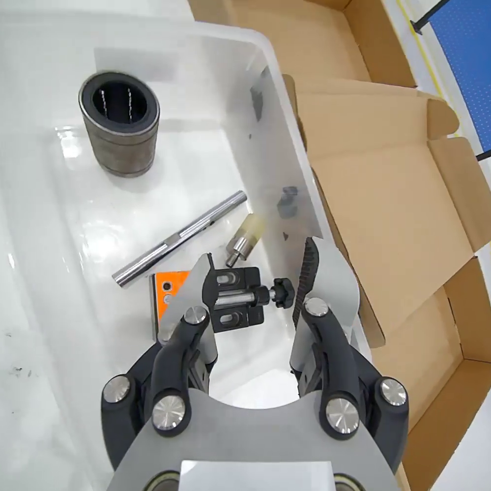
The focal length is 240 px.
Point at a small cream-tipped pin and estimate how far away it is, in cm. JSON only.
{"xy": [244, 237], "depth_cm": 24.4}
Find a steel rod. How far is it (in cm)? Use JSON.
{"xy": [180, 239], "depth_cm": 22.9}
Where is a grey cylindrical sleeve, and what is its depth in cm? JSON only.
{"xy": [118, 130], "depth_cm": 16.0}
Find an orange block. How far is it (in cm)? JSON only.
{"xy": [166, 287], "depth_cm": 19.6}
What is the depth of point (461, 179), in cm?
35.8
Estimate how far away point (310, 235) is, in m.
0.20
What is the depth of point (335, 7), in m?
0.38
